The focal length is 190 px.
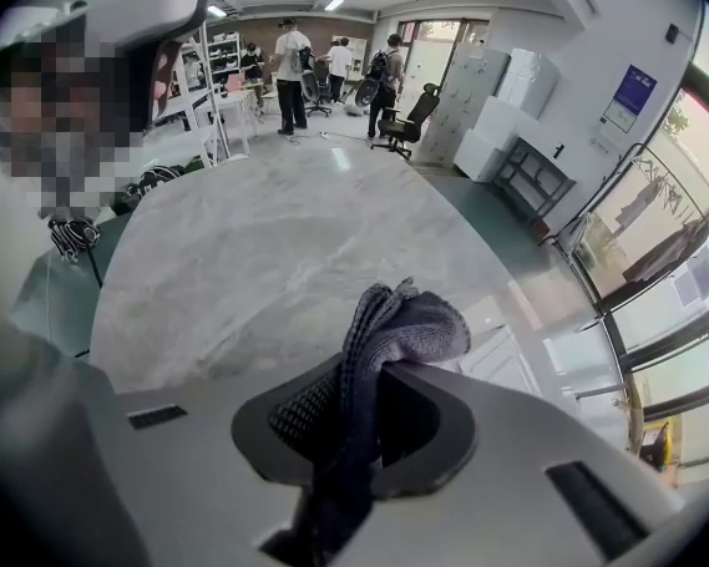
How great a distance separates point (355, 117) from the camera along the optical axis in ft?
10.113

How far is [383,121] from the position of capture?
2.091 metres

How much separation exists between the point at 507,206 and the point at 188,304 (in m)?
2.702

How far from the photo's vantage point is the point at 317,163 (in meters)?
0.351

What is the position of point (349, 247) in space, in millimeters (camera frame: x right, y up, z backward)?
(-7, 50, -256)

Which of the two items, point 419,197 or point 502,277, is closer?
point 502,277

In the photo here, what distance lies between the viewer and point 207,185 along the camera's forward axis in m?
0.285

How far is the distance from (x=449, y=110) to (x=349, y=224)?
2.989m

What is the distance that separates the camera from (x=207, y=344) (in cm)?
17.3

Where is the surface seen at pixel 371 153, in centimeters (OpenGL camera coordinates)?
(4.2, 32.2, -40.6)

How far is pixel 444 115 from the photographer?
1.888 meters

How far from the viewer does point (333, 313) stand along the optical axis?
211 mm

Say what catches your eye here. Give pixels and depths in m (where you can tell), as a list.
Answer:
- cloth [398, 327]
- stove [510, 357]: 0.208 m

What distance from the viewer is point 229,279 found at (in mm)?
210

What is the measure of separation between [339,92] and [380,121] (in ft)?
8.451

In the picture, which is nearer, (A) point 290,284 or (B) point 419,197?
(A) point 290,284

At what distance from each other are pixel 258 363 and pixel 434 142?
10.841 feet

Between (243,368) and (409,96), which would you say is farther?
(409,96)
